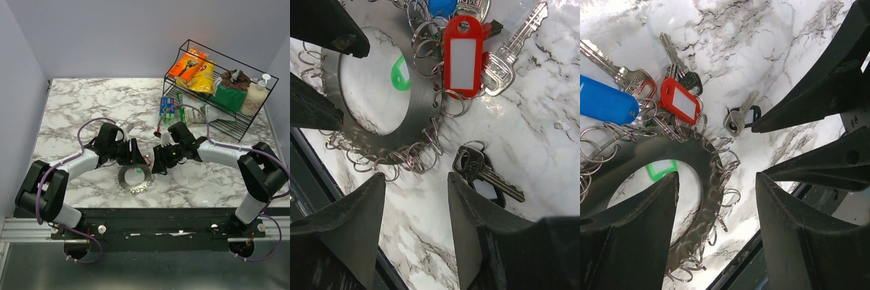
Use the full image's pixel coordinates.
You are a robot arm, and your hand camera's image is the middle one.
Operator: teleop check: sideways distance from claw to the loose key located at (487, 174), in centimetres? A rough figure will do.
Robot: 5 to the right
